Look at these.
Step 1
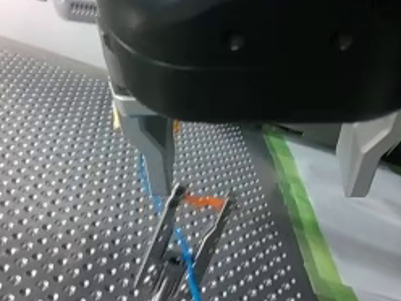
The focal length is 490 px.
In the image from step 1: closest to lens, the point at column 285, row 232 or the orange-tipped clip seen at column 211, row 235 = orange-tipped clip seen at column 211, row 235
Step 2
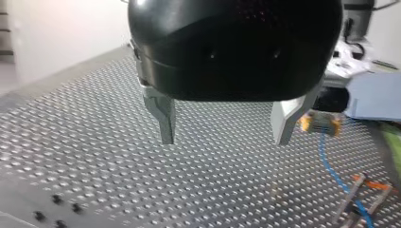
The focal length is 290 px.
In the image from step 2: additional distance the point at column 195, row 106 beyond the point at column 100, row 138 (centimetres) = 18.1
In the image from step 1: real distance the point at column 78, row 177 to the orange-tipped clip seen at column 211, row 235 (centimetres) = 31.3
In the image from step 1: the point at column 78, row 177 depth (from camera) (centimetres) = 52.1
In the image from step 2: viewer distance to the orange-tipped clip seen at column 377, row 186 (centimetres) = 27.6
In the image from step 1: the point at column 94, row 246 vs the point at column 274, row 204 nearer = point at column 94, row 246
